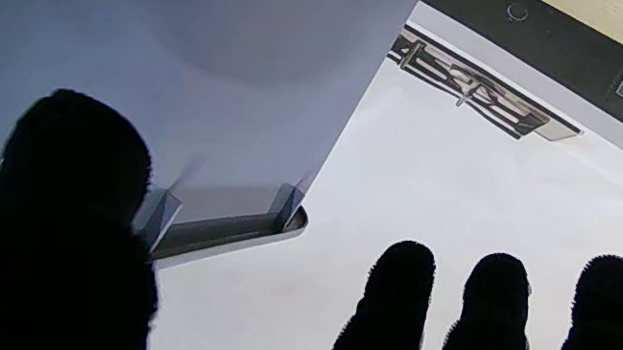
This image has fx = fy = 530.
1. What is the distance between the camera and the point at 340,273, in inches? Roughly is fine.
22 in.
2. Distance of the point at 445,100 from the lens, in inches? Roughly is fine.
22 in.
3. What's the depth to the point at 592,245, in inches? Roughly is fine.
20 in.
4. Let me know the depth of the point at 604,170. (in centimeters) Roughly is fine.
52 cm.
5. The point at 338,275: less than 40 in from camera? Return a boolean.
True
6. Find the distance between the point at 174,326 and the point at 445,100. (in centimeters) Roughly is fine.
38 cm.
